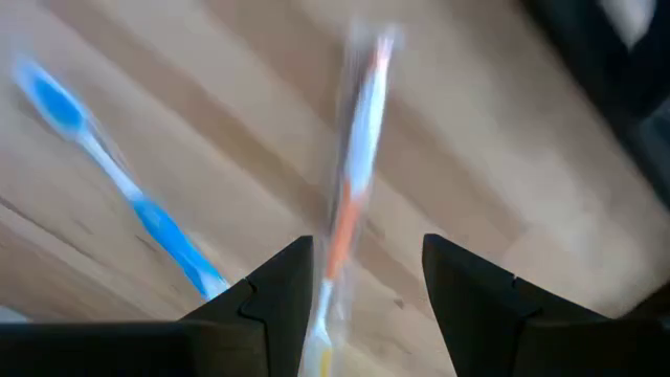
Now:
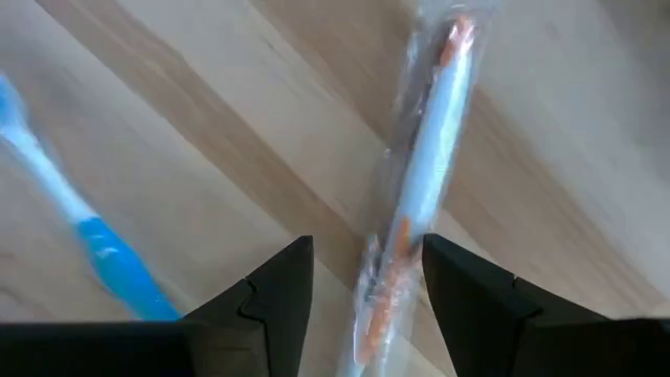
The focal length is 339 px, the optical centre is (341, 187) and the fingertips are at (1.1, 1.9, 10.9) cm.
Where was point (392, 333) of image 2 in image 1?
[348, 258]
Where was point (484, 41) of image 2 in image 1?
[398, 58]
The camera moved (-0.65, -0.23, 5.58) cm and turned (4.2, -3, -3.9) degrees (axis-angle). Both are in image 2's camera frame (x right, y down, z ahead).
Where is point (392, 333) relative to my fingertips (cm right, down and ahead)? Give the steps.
In image 1: (348, 258)
Lens distortion: small
Corrected for the turn = (348, 258) rotated by (-4.2, 3, 3.9) degrees = (360, 285)
Shift in y = 285 − 333 = -48 px
Pixels from centre = 285 − 187 = 98 px
Depth = (focal length × move down − pixels from centre × move ahead) / shift = (339 × (-0.23) − 98 × 5.58) / (-48) = (-77.97 − 546.84) / (-48) = -624.81 / (-48) = 13.0 cm
Right of the camera = (x − centre x) × depth / focal length = (392 − 341) × 13.0 / 339 = 2.0 cm
Down from the camera = (y − centre y) × depth / focal length = (333 − 187) × 13.0 / 339 = 5.6 cm
From the fingertips = (right, down, depth) − fingertips = (2.0, 5.6, 13.0) − (1.1, 1.9, 10.9) = (0.9, 3.7, 2.1) cm
Between the fingers? no
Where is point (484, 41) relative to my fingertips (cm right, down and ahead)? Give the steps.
In image 1: (398, 58)
Lens distortion: small
Corrected for the turn = (398, 58) rotated by (-4.2, 3, 3.9) degrees = (423, 89)
Shift in x = 423 − 484 = -61 px
Pixels from centre = 423 − 341 = 82 px
Depth = (focal length × move right − pixels from centre × move ahead) / shift = (339 × (-0.65) − 82 × 5.58) / (-61) = (-220.35 − 457.56) / (-61) = -677.91 / (-61) = 11.1 cm
Right of the camera = (x − centre x) × depth / focal length = (484 − 341) × 11.1 / 339 = 4.7 cm
Down from the camera = (y − centre y) × depth / focal length = (41 − 187) × 11.1 / 339 = -4.8 cm
From the fingertips = (right, down, depth) − fingertips = (4.7, -4.8, 11.1) − (1.1, 1.9, 10.9) = (3.6, -6.7, 0.2) cm
Between the fingers? no
